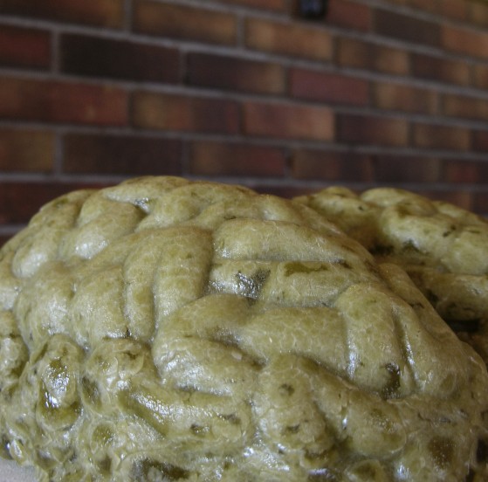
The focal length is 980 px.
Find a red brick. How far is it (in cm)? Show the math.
Position in the image: (118, 58)
Edge pixels: (60, 51), (179, 66)
Apparent span = √((179 - 60)² + (66 - 51)²) = 120 px
Actual span ≈ 18.5 cm
Distance from the camera = focal length · actual span / apparent span = 980 · 18.5 / 120 = 151.1 cm
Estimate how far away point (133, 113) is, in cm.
153.0
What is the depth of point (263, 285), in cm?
90.7
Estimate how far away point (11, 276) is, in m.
0.997
